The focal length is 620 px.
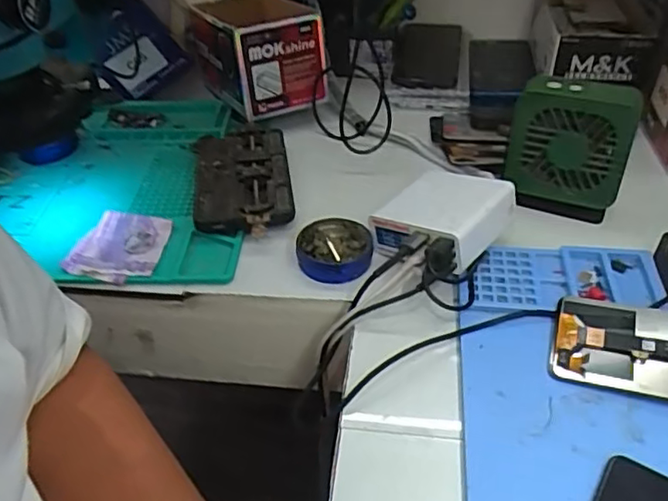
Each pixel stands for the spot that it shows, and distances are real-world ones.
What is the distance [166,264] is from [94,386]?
0.469 feet

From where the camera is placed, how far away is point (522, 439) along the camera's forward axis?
1.222 ft

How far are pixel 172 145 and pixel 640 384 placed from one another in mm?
485

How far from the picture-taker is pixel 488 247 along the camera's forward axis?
0.480 metres

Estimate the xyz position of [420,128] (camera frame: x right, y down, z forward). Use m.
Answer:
(0.097, -0.138, 0.696)

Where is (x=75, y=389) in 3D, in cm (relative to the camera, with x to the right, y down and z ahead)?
(-15.8, 8.5, 37.6)

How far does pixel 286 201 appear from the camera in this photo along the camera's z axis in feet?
1.747

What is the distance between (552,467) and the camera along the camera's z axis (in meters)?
0.359

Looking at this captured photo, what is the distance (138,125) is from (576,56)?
18.39 inches

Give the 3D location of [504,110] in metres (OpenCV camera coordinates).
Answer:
(0.184, -0.151, 0.665)

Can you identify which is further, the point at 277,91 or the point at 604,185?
the point at 277,91

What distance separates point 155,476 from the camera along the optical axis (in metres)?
0.336

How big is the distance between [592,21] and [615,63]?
0.084 metres

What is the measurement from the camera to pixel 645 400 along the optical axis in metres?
0.386

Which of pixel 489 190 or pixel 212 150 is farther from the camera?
pixel 212 150

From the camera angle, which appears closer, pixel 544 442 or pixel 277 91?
pixel 544 442

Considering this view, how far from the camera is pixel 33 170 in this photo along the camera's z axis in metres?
0.625

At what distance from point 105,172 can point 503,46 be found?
50.9 cm

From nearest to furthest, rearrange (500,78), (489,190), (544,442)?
(544,442) → (489,190) → (500,78)

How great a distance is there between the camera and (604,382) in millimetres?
395

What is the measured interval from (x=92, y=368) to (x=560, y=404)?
0.300 meters

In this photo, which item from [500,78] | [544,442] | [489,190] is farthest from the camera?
[500,78]

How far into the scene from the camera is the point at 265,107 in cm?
62.8
